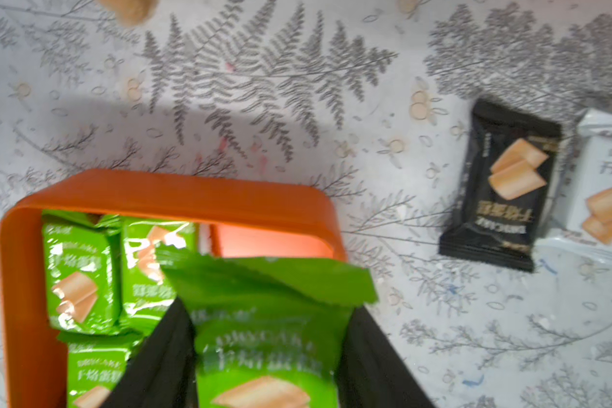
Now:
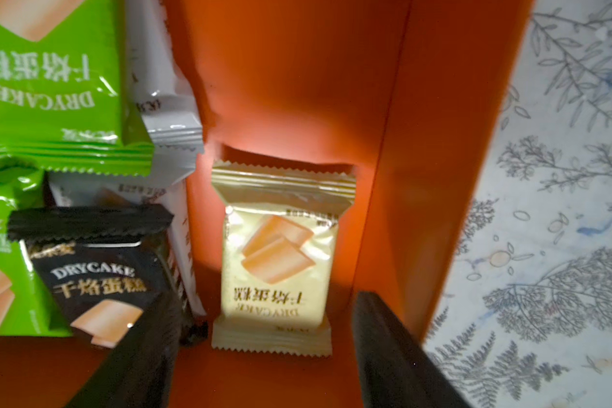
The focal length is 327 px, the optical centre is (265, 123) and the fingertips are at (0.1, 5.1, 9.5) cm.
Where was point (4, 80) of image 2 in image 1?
[141, 296]
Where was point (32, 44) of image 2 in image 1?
[157, 282]
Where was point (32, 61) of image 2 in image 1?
[155, 289]
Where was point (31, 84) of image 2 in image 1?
[152, 298]
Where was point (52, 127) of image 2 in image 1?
[154, 315]
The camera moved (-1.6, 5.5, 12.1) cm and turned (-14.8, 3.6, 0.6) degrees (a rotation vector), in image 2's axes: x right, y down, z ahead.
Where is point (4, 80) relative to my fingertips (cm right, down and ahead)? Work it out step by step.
Same point in image 1: (141, 296)
Lens distortion: small
With the camera's turn undone = (141, 296) rotated by (14.8, -3.6, -0.6) degrees = (131, 203)
Disparity in x = 131 - 4 = 127 px
Pixels from centre = 131 - 265 = -134 px
Depth = (focal length * move right - pixels from centre * move ahead) / disparity = (327 * (-1.6) - (-134) * 12.1) / 127 = (-523.2 - (-1621.4)) / 127 = 1098.2 / 127 = 8.6 cm
Right of the camera = (x - centre x) * depth / focal length = (4 - 265) * 8.6 / 327 = -6.9 cm
Down from the camera = (y - centre y) * depth / focal length = (80 - 123) * 8.6 / 327 = -1.1 cm
From the fingertips = (right, down, depth) - fingertips = (-6.9, -1.1, 8.6) - (0.1, 5.1, 9.5) = (-7.0, -6.2, -0.9) cm
If I closed now, would that point be between the fingertips? no
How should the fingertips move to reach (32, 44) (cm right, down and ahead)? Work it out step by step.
Same point in image 1: (157, 282)
Lens distortion: small, but non-square pixels can throw off triangulation
Estimated depth ~ 8.4 cm
Right of the camera = (x - centre x) * depth / focal length = (32 - 265) * 8.4 / 327 = -6.0 cm
Down from the camera = (y - centre y) * depth / focal length = (44 - 123) * 8.4 / 327 = -2.0 cm
From the fingertips = (right, down, depth) - fingertips = (-6.0, -2.0, 8.4) - (0.1, 5.1, 9.5) = (-6.1, -7.1, -1.1) cm
If I closed now, would that point be between the fingertips? no
